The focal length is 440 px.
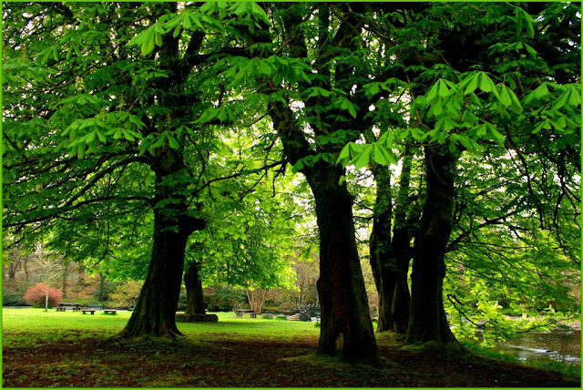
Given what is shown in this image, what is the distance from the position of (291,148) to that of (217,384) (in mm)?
4401

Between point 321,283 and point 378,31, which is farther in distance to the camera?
point 321,283

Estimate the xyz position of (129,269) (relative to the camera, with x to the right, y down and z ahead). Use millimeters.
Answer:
(-7121, 3269, 19438)

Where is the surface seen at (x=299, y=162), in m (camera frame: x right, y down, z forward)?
(0.11, -0.45, 6.18)

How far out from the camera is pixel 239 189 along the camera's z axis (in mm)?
9391

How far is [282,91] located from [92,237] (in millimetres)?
8891

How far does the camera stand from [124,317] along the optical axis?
2469 centimetres

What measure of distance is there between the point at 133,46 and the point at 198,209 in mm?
4472

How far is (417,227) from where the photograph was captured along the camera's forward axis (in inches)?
473

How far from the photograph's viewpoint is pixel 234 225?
45.0 feet

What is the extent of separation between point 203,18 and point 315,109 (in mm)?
2966

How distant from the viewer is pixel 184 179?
8.69m

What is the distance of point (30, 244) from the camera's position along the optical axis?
11.6 meters

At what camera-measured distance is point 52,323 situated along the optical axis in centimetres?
1727

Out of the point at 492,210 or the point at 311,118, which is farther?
the point at 492,210

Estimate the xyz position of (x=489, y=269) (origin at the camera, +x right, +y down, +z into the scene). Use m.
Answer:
(6.00, 2.25, 13.36)

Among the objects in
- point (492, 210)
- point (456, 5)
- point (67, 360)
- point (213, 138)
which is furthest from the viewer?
point (492, 210)

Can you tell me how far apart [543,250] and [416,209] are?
383 cm

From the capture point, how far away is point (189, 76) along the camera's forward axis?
9109 millimetres

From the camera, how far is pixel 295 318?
30172mm

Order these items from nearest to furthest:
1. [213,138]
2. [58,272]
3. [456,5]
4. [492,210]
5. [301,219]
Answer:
[456,5] < [213,138] < [492,210] < [301,219] < [58,272]

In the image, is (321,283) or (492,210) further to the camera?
(492,210)

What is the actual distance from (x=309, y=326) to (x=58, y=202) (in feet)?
51.3
